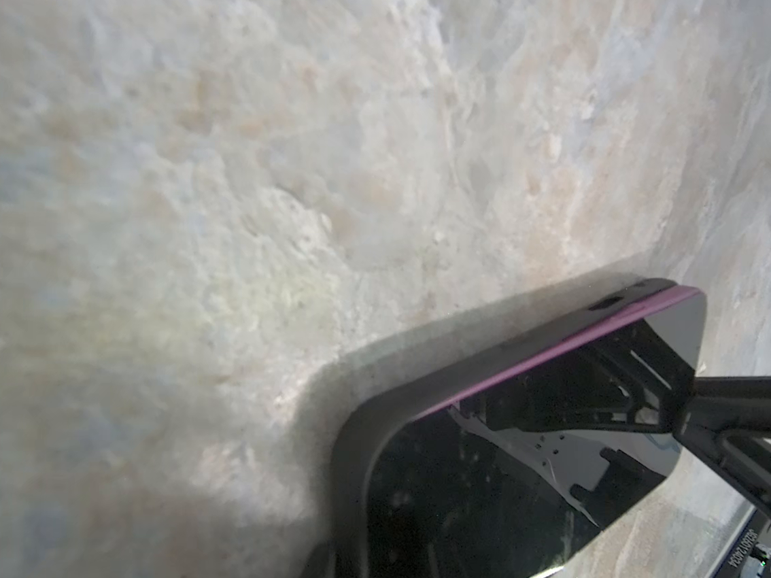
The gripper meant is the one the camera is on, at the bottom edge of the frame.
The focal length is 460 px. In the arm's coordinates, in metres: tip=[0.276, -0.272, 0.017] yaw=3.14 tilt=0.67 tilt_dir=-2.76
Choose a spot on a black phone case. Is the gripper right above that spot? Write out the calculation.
Black phone case: at (349, 450)
Where the gripper would land: (376, 566)
Offset right in the picture: about -0.005 m
Offset up in the picture: about 0.026 m
Picture right, in the arm's axes = (cos(yaw), sin(yaw)) = (cos(3.14), sin(3.14)) = (-1.000, 0.002)
Picture up, in the arm's axes = (-sin(yaw), cos(yaw)) = (-0.002, -1.000)
Move = offset right * picture right + offset up * picture up = -0.005 * (-1.000, 0.002) + 0.026 * (-0.002, -1.000) = (0.005, -0.026) m
New position = tip + move = (0.276, -0.272) + (0.005, -0.026) = (0.281, -0.298) m
Distance to move = sqrt(0.005^2 + (-0.026)^2) = 0.026 m
Lined up (within 0.02 m)? 0.026 >= 0.02, so no
